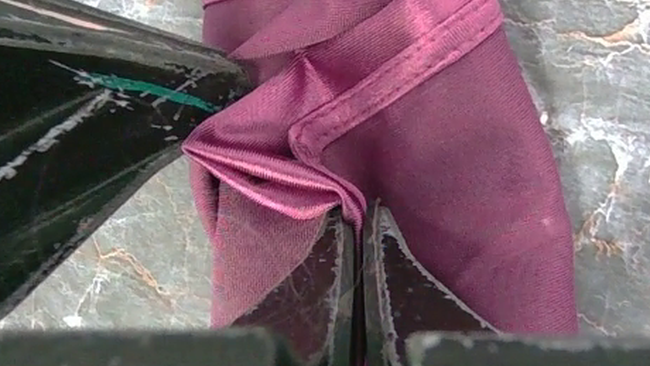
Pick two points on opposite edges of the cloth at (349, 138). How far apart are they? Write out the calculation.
Real size ≈ 7.8 cm
Opposite edges: (190, 136), (547, 141)
Size in pixels = √((547 - 190)² + (141 - 136)²) = 357 px
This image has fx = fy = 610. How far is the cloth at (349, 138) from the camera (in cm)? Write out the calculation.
Distance from the camera = focal length · real size / size in pixels = 610 · 7.8 / 357 = 13.3 cm
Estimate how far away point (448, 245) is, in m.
0.135
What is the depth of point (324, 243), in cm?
11.7
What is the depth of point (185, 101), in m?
0.129
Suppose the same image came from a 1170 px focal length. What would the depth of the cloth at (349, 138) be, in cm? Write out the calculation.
Distance from the camera = focal length · real size / size in pixels = 1170 · 7.8 / 357 = 25.6 cm
